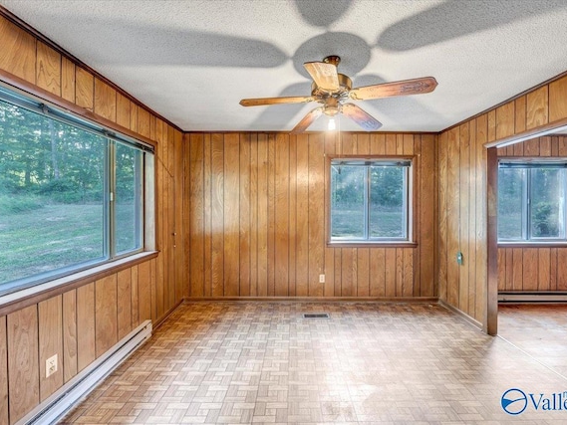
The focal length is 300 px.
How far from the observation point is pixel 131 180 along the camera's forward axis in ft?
10.3

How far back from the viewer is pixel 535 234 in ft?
14.5

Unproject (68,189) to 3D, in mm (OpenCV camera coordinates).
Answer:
(-1614, -172, 2229)

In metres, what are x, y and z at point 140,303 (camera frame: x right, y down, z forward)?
(-1.47, 0.93, 3.04)

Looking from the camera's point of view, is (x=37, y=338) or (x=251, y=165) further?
(x=251, y=165)

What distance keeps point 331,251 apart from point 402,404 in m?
2.37

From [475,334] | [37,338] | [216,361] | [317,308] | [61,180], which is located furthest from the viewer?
[317,308]

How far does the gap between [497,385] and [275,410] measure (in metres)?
1.70

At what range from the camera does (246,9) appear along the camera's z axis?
154cm

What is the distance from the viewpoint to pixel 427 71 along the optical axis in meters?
2.24

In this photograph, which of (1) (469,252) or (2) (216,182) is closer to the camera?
(1) (469,252)

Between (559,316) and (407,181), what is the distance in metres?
2.51

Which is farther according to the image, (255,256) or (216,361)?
(255,256)

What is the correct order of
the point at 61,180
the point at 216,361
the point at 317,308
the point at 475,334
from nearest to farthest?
1. the point at 61,180
2. the point at 216,361
3. the point at 475,334
4. the point at 317,308

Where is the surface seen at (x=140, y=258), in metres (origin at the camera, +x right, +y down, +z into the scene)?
(-1.46, 0.47, 3.02)

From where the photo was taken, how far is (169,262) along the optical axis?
149 inches

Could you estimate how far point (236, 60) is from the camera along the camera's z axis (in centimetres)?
209

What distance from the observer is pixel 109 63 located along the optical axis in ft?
7.10

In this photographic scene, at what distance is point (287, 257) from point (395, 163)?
2077 mm

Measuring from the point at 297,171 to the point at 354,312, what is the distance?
2052mm

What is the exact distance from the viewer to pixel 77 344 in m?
2.15

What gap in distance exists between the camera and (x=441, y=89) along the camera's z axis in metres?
2.61

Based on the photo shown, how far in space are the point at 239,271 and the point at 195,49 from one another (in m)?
3.02
